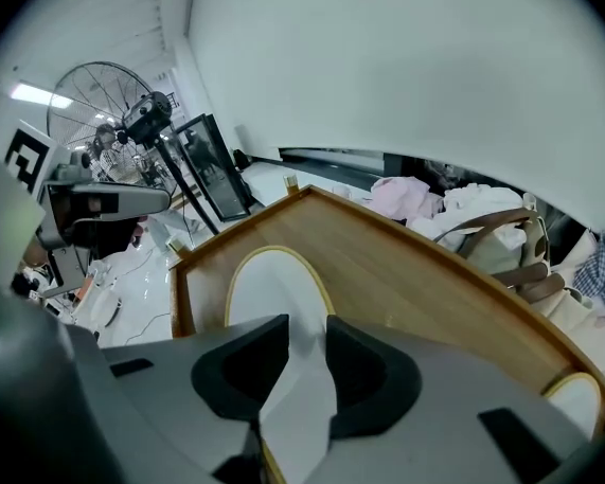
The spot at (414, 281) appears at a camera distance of 6 in.
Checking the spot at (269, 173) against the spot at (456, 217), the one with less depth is the spot at (456, 217).
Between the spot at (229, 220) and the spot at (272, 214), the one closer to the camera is the spot at (272, 214).
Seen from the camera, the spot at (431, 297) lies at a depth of 5 in.
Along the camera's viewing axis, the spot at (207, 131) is 44 in out.
